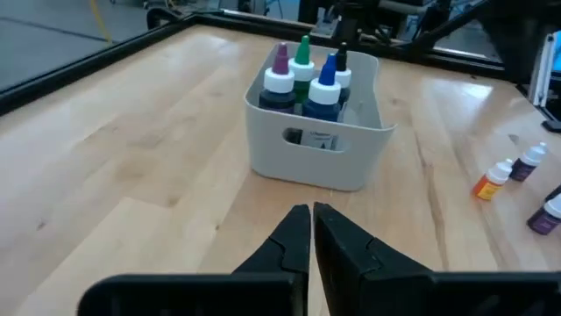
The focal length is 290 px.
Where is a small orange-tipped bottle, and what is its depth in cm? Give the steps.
Pixel: (495, 176)
Opposite edges: (478, 197), (510, 160)
Span in pixels = √((510 − 478)² + (197 − 160)²) = 49 px
Physical span ≈ 4.8 cm
Depth = focal length × physical span / span in pixels = 290 × 4.8 / 49 = 28.4 cm
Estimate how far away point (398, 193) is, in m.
0.302
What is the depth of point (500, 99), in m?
0.527
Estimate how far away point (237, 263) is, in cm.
22.2
